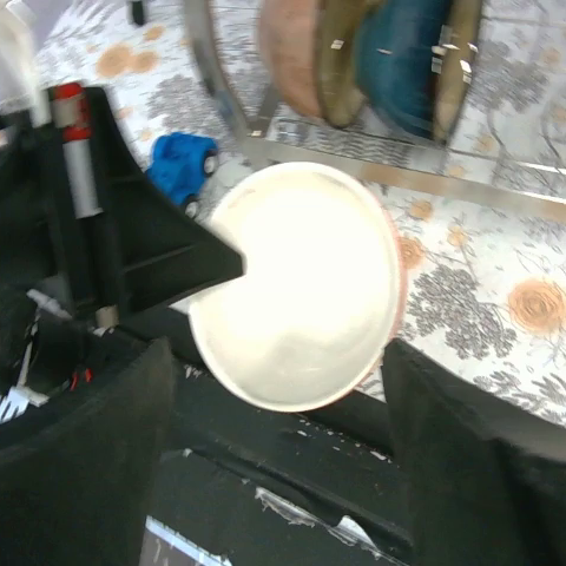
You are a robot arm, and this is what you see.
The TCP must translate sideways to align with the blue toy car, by 87 millimetres left.
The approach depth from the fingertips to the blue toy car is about 319 millimetres.
